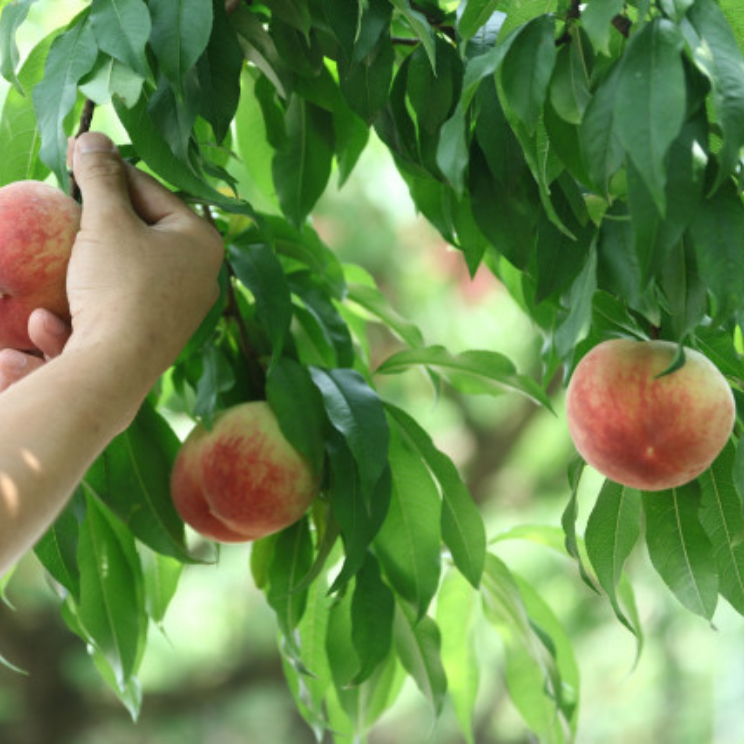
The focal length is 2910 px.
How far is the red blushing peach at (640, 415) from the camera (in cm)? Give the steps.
Edge pixels: (565, 412), (736, 412)
Physical span ~ 8.3 cm
Span in the image = 736 - 565 = 171 px
Depth = focal length * physical span / span in the image = 2910 * 8.3 / 171 = 141.2 cm
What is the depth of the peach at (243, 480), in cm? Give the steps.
Edge pixels: (178, 513), (295, 449)
Physical span ~ 6.8 cm
Span in the image = sqrt((295 - 178)**2 + (513 - 449)**2) = 133 px
Depth = focal length * physical span / span in the image = 2910 * 6.8 / 133 = 148.8 cm
